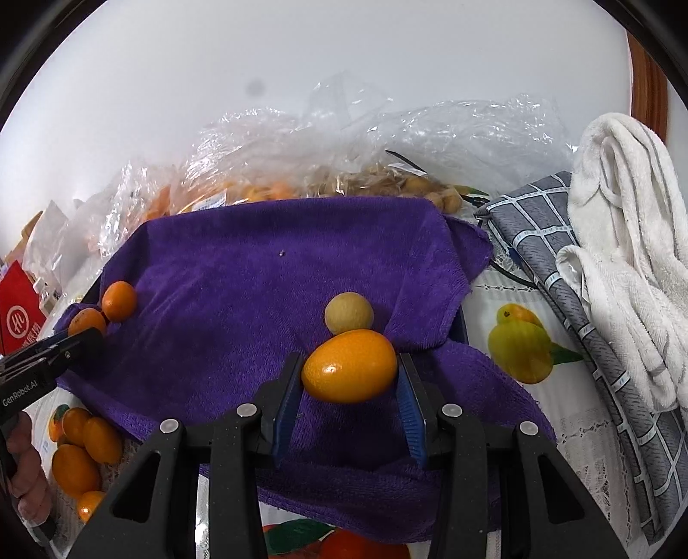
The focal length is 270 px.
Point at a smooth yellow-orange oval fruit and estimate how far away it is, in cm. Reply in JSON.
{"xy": [352, 367], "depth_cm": 10.1}
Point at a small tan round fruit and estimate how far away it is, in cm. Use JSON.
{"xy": [349, 311], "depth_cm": 14.4}
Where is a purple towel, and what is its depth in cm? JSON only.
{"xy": [235, 288], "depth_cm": 19.5}
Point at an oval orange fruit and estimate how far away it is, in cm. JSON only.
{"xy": [123, 301], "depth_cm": 17.1}
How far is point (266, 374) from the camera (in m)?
0.142
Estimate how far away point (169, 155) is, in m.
0.302
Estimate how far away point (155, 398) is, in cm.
13.0
